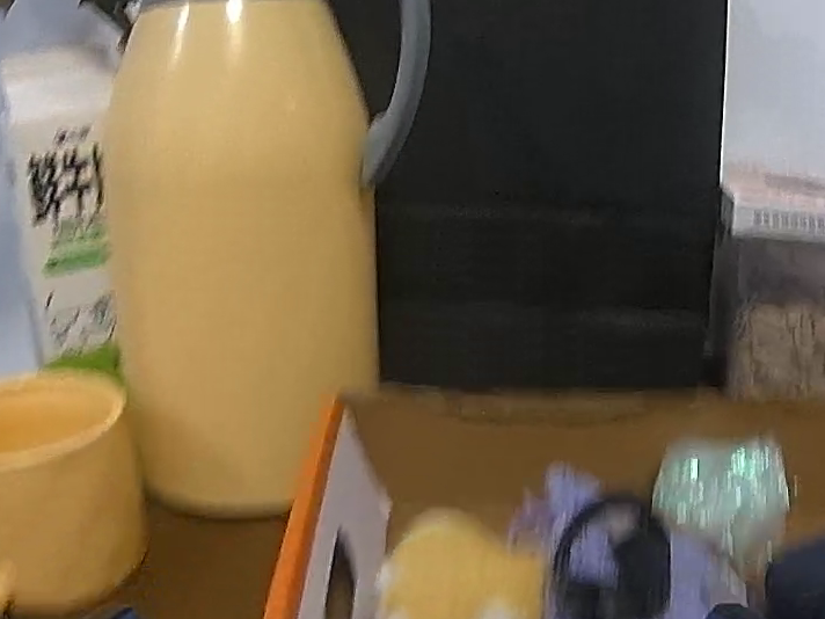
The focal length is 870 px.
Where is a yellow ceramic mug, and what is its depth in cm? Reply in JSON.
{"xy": [31, 501], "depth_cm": 32.9}
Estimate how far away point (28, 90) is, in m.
0.454
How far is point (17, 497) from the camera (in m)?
0.326
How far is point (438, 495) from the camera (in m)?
0.414
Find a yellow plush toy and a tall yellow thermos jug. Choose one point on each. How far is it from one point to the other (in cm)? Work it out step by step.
Yellow plush toy: pixel (460, 605), depth: about 26.8 cm
Tall yellow thermos jug: pixel (246, 228), depth: about 38.0 cm
Gap across the image: about 16.8 cm
Depth gap = 38.0 - 26.8 = 11.2 cm
Straight-line distance = sqrt(gap across the image^2 + depth gap^2) = sqrt(16.8^2 + 11.2^2) = 20.2 cm
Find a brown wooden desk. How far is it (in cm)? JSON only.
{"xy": [188, 588], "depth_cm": 37.3}
